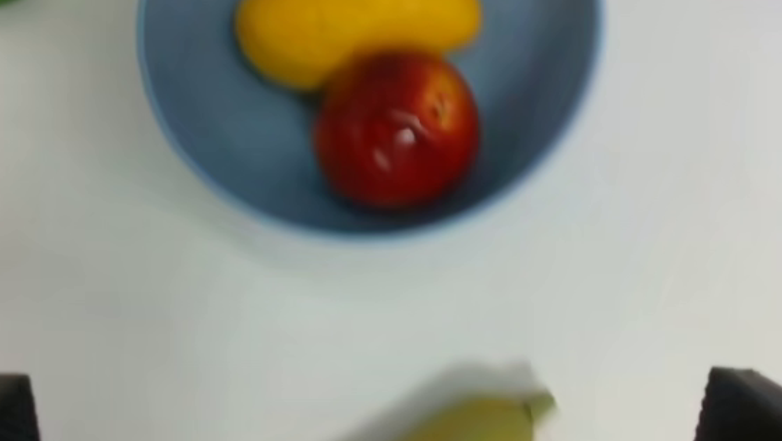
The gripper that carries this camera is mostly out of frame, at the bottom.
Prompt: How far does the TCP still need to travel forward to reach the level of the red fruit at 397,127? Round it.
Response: 24 centimetres

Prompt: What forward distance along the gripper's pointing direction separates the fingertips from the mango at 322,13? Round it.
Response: 28 centimetres

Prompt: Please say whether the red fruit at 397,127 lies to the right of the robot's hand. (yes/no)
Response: yes

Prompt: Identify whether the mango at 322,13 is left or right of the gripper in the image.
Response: left

